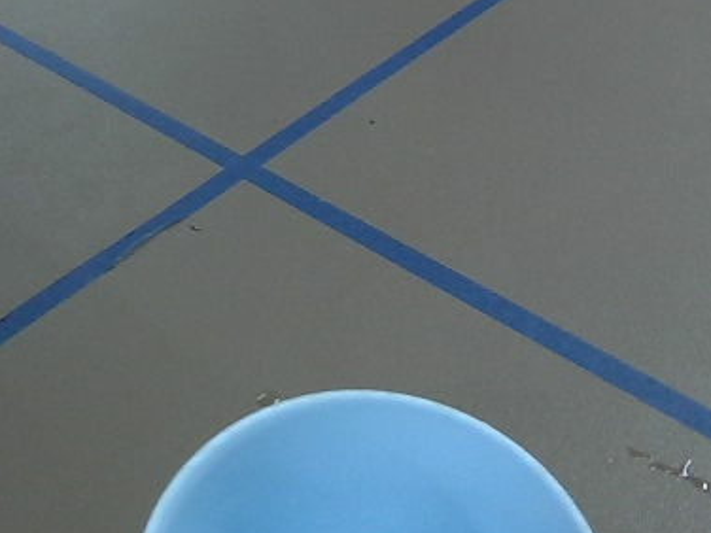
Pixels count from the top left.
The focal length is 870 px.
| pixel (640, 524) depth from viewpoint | 0.241 meters |
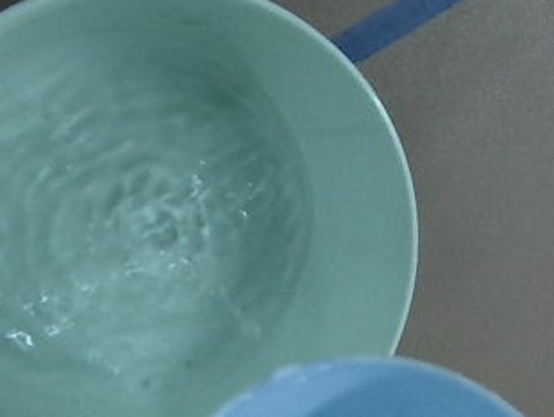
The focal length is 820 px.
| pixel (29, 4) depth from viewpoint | 0.155 meters |
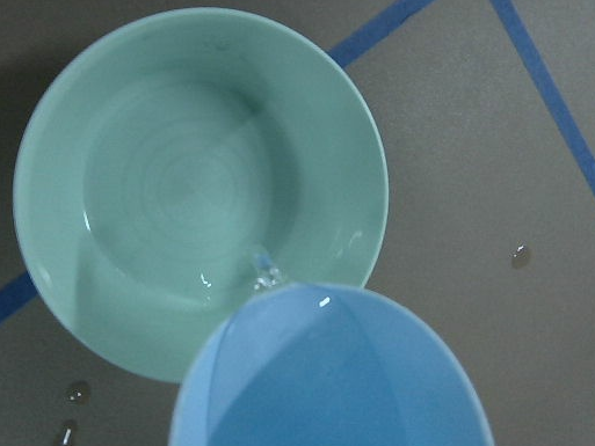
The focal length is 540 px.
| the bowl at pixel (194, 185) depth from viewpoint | 0.207 meters |
